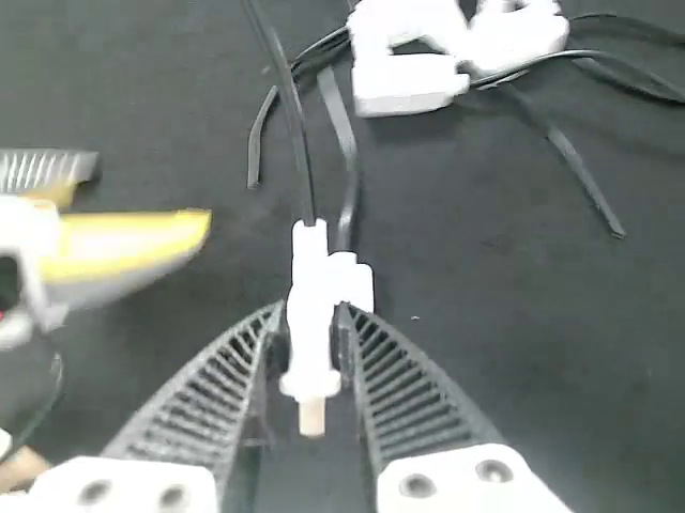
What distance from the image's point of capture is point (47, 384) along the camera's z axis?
0.245 metres

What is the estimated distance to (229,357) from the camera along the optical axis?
10.9 cm

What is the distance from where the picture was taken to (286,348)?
12.5 cm

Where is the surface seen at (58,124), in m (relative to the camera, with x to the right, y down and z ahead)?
(-0.173, -0.078, 0.303)

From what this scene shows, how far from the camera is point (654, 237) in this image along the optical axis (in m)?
0.248

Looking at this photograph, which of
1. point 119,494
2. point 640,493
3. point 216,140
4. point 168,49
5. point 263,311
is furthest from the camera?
point 168,49

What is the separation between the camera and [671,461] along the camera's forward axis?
21.3cm

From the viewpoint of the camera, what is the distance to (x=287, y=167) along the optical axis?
0.279m

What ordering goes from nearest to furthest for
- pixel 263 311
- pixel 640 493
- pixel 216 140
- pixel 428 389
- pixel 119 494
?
pixel 119 494, pixel 428 389, pixel 263 311, pixel 640 493, pixel 216 140

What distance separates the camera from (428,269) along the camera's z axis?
25.1cm

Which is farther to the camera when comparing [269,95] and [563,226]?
[269,95]

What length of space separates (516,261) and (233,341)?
0.179 metres

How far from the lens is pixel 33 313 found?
0.166 metres

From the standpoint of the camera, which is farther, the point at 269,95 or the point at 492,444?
the point at 269,95

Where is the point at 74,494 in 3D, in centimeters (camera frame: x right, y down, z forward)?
(-3.8, 3.6, 7.1)

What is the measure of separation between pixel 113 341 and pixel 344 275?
0.406 feet

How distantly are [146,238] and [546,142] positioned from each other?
8.45 inches

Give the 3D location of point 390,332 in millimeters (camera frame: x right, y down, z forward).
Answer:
(13, 20, 114)

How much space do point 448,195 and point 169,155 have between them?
0.537ft

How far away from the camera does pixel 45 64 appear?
32.1 centimetres

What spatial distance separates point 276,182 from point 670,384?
219 millimetres

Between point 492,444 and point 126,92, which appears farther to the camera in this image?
point 126,92

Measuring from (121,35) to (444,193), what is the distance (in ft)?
0.781
